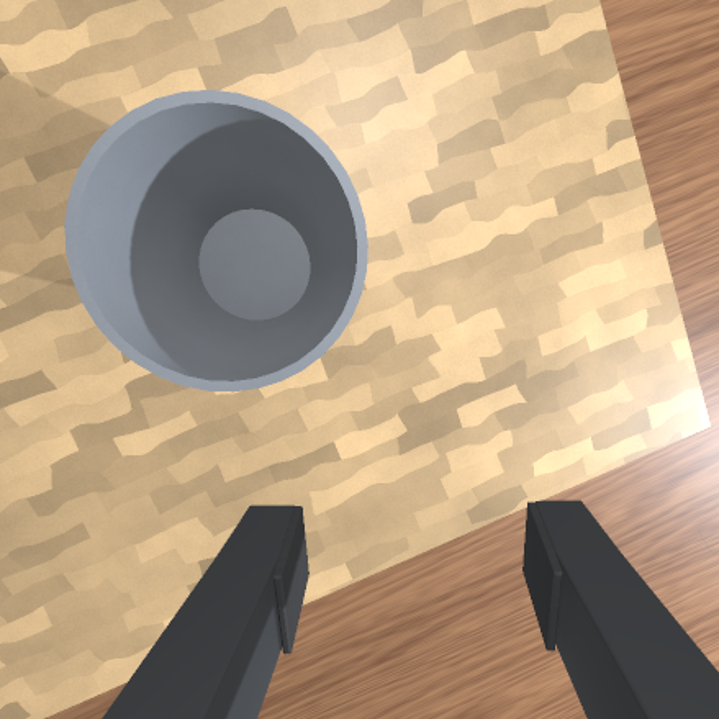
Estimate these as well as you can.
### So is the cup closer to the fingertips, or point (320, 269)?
point (320, 269)

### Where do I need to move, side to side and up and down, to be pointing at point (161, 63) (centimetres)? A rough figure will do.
10 left, 11 up

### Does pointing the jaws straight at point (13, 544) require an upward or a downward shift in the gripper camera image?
down

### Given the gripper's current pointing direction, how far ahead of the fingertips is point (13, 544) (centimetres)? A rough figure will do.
12

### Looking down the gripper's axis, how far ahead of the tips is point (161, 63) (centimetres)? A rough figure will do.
18

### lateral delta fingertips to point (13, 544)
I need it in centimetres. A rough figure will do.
18 left

